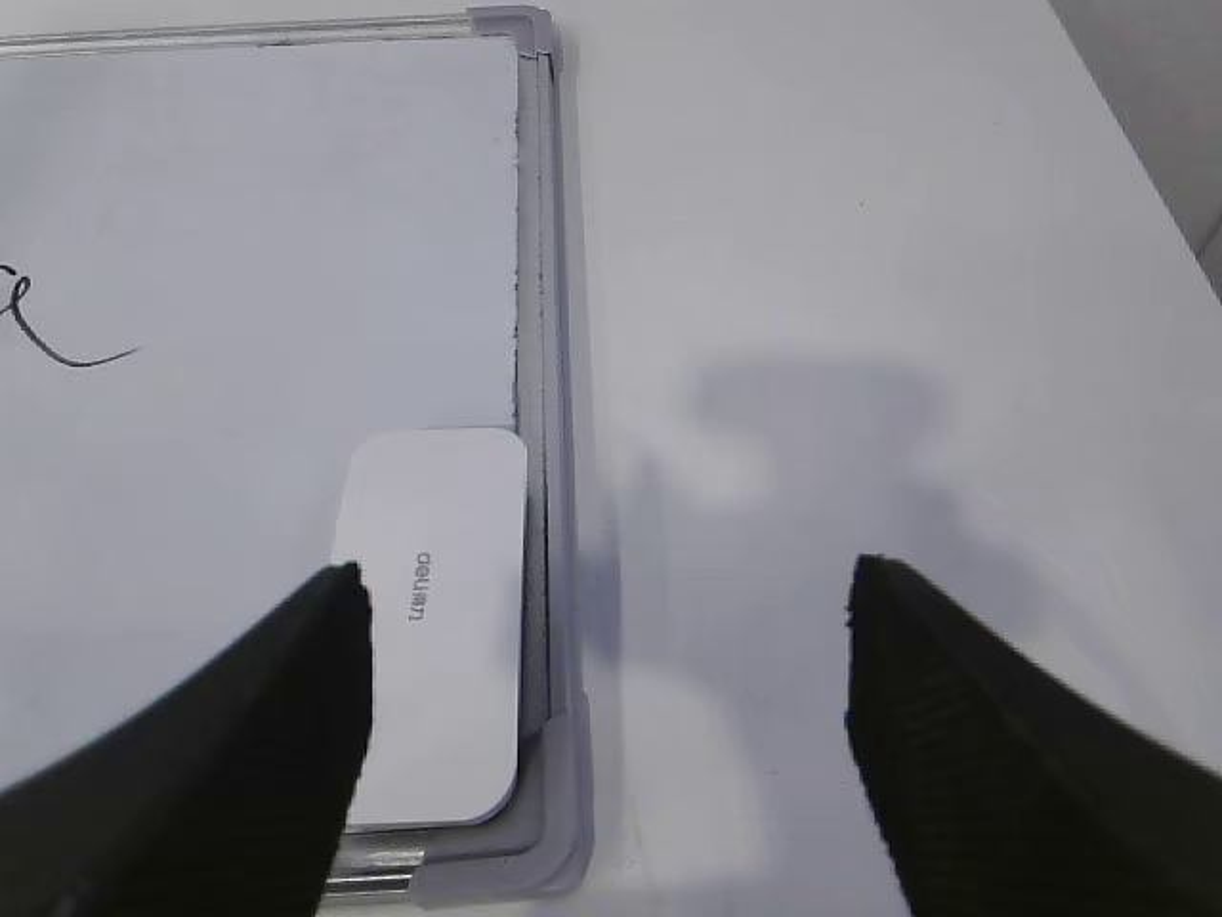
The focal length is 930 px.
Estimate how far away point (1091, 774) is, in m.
0.07
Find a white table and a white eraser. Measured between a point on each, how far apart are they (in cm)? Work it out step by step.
White table: at (860, 230), depth ≈ 43.7 cm
White eraser: at (443, 612), depth ≈ 28.1 cm
Difference across the image ≈ 22.1 cm
Depth difference = 43.7 − 28.1 = 15.6 cm
Total distance = √(difference across the image² + depth difference²) = √(22.1² + 15.6²) = 27.1 cm
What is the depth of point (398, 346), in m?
0.39
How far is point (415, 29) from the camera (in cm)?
53.0
